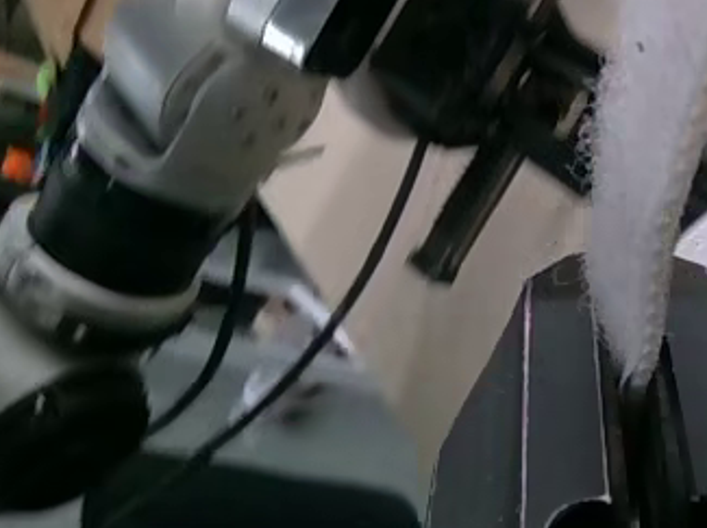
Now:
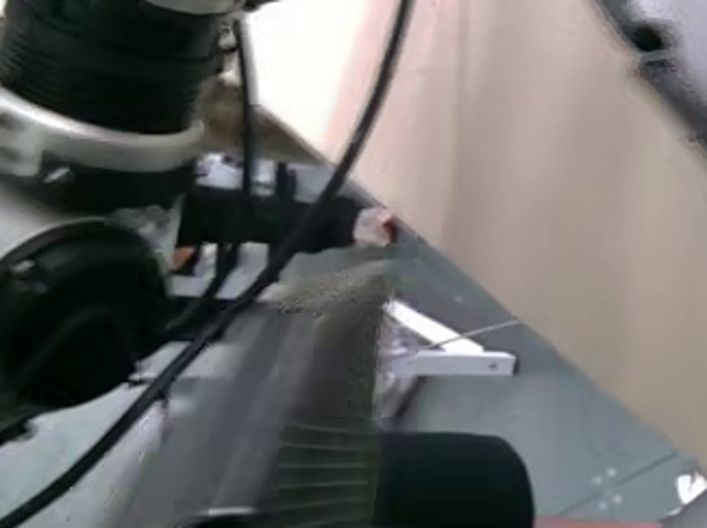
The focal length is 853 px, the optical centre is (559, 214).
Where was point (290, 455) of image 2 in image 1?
on the gripper
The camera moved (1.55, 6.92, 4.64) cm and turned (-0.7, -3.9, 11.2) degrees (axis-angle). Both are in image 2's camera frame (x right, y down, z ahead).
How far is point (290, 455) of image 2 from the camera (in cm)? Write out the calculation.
Same point in image 1: it moves with the camera, so can't triangulate
Depth by eye ≈ 6.6 cm
